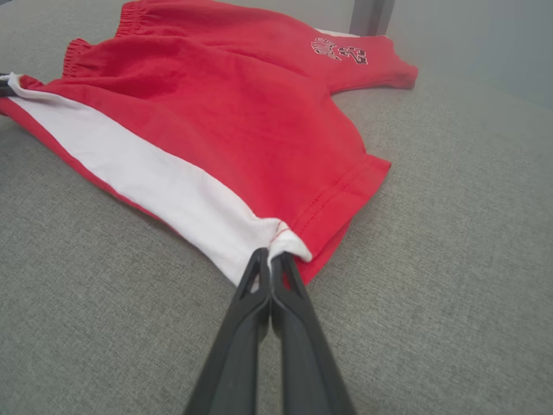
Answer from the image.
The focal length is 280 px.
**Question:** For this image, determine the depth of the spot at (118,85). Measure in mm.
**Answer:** From the viewpoint of this photo, the spot at (118,85) is 226 mm away.

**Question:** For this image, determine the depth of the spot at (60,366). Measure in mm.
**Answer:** From the viewpoint of this photo, the spot at (60,366) is 136 mm away.

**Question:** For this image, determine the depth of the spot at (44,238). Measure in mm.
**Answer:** From the viewpoint of this photo, the spot at (44,238) is 173 mm away.

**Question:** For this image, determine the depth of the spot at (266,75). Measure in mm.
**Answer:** From the viewpoint of this photo, the spot at (266,75) is 224 mm away.

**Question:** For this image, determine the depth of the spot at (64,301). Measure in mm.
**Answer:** From the viewpoint of this photo, the spot at (64,301) is 153 mm away.

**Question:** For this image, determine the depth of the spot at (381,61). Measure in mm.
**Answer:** From the viewpoint of this photo, the spot at (381,61) is 286 mm away.

